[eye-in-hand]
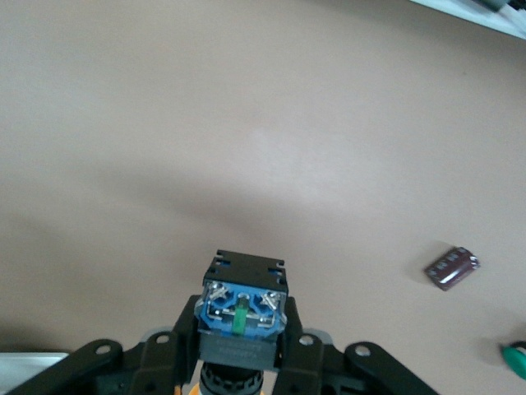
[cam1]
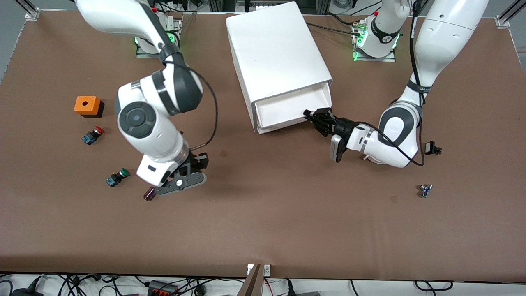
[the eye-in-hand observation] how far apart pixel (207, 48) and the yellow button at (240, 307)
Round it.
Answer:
The distance is about 34 cm.
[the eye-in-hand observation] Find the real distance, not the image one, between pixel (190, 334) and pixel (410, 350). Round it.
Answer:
About 37 cm.
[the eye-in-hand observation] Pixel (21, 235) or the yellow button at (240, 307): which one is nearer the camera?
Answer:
The yellow button at (240, 307) is closer.
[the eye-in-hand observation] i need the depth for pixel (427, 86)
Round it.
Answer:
It's 38 cm away.
